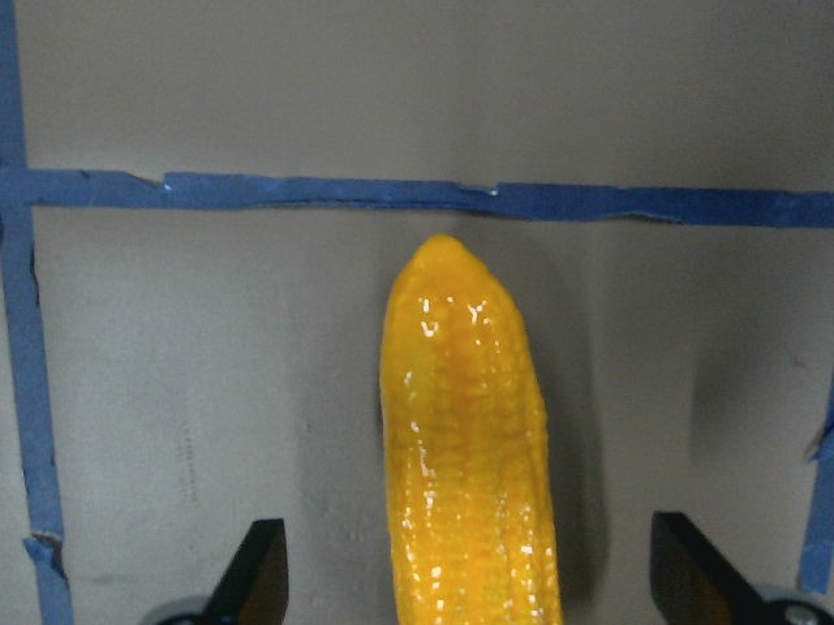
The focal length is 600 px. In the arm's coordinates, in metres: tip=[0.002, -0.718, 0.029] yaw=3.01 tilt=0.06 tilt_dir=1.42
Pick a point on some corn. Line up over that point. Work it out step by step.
Corn: at (471, 508)
Where the gripper would land: (465, 534)
Offset right in the image ~ 0.000 m
Offset up in the image ~ 0.016 m
Image right, in the arm's axes = (cos(yaw), sin(yaw)) = (cos(3.01), sin(3.01)) = (-0.991, 0.131)
Image up, in the arm's axes = (-sin(yaw), cos(yaw)) = (-0.131, -0.991)
Move = offset right * image right + offset up * image up = 0.000 * (-0.991, 0.131) + 0.016 * (-0.131, -0.991) = (-0.002, -0.016) m
Goal = tip + move = (0.002, -0.718) + (-0.002, -0.016) = (0.000, -0.734) m
Distance to move = sqrt((-0.002)**2 + (-0.016)**2) = 0.016 m
Lined up before moving (within 0.02 m)? 0.016 < 0.02, so yes
